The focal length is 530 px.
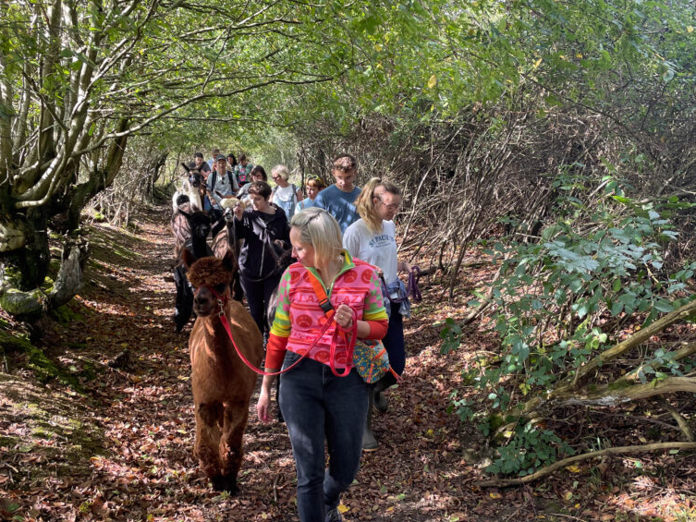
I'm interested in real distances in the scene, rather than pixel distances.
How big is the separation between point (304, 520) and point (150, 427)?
2698 mm

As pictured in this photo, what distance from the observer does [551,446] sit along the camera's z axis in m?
4.22

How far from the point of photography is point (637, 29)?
4569mm

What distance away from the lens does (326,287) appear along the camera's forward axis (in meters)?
2.89

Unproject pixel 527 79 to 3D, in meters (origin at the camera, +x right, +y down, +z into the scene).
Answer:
(2.13, -2.15, 6.39)

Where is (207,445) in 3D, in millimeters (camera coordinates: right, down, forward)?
(-1067, 1404, 4004)

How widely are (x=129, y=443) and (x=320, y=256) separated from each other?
3.10 m

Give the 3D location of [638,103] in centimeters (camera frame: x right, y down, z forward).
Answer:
(288, -156, 534)

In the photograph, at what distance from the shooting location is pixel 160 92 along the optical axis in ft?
21.4

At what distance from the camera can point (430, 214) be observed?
11.3 metres

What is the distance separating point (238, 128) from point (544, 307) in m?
6.59

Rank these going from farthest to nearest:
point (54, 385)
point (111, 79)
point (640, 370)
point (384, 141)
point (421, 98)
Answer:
point (384, 141), point (421, 98), point (111, 79), point (54, 385), point (640, 370)

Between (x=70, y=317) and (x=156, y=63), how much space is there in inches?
148

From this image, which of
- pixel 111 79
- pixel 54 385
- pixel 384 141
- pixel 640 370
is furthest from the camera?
pixel 384 141

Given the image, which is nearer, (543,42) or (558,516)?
(558,516)

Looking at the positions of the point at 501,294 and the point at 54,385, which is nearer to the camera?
the point at 501,294

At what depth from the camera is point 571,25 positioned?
4351 millimetres

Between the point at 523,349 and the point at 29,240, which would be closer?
the point at 523,349

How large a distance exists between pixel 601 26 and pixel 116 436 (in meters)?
5.28

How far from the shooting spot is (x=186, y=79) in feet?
24.7

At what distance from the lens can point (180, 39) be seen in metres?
6.63

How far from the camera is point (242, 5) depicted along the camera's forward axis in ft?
21.3

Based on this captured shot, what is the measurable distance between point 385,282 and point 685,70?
11.3 feet
